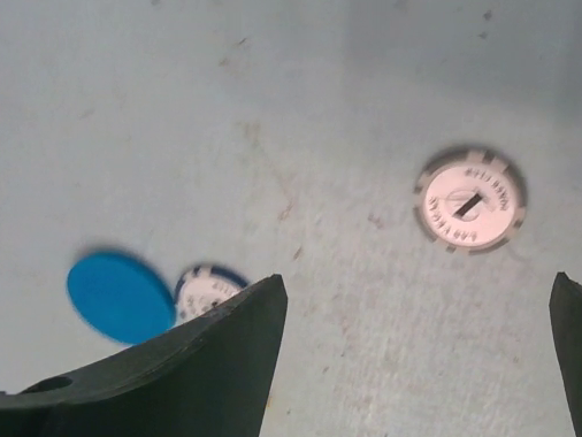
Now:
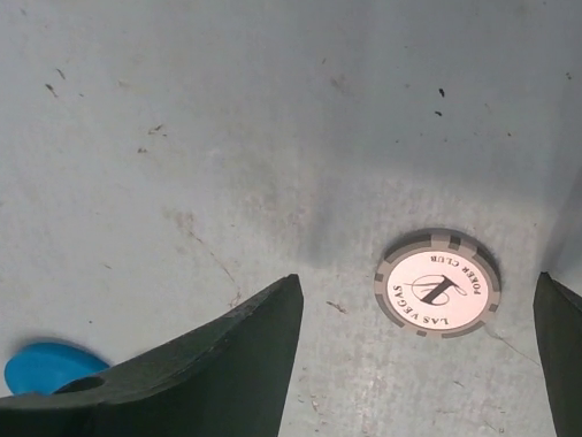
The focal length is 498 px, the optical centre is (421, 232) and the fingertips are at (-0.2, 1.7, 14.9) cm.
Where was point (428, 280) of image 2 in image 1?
[461, 194]
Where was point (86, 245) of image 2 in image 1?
[161, 153]
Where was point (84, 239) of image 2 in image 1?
[160, 147]
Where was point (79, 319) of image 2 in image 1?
[142, 228]
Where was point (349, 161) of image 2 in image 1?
[402, 79]
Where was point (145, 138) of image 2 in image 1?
[229, 51]
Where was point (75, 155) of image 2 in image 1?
[165, 65]
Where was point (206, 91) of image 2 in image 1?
[288, 8]
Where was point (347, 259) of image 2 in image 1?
[391, 172]
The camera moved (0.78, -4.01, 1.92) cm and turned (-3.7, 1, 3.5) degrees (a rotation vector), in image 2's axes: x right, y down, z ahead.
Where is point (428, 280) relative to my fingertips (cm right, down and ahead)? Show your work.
In image 1: (461, 194)
Lens distortion: small
Corrected for the turn = (461, 194) rotated by (3.7, -1, -3.5) degrees = (449, 159)
Disparity in y = 159 - 280 = -121 px
Pixels from centre = 159 - 232 = -73 px
Depth = (focal length * move down - pixels from centre * move ahead) / disparity = (498 * (-4.01) - (-73) * 1.92) / (-121) = (-1996.98 - (-140.16)) / (-121) = -1856.82 / (-121) = 15.3 cm
Right of the camera = (x - centre x) * depth / focal length = (428 - 421) * 15.3 / 498 = 0.2 cm
Down from the camera = (y - centre y) * depth / focal length = (280 - 232) * 15.3 / 498 = 1.5 cm
Offset = (right, down, depth) - fingertips = (0.2, 1.5, 15.3) - (-0.2, 1.7, 14.9) = (0.4, -0.2, 0.4) cm
Would the fingertips close on that exact spot? yes
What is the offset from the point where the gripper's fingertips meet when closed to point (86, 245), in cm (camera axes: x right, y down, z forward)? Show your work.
In image 1: (161, 153)
Lens distortion: small
Corrected for the turn = (161, 153) rotated by (3.7, -1, -3.5) degrees = (141, 135)
Disparity in y = 135 - 245 = -110 px
Pixels from centre = 135 - 232 = -97 px
Depth = (focal length * move down - pixels from centre * move ahead) / disparity = (498 * (-4.01) - (-97) * 1.92) / (-110) = (-1996.98 - (-186.24)) / (-110) = -1810.74 / (-110) = 16.5 cm
Right of the camera = (x - centre x) * depth / focal length = (86 - 421) * 16.5 / 498 = -11.1 cm
Down from the camera = (y - centre y) * depth / focal length = (245 - 232) * 16.5 / 498 = 0.4 cm
Offset = (right, down, depth) - fingertips = (-11.1, 0.4, 16.5) - (-0.2, 1.7, 14.9) = (-10.9, -1.3, 1.6) cm
Would the fingertips close on that exact spot? no
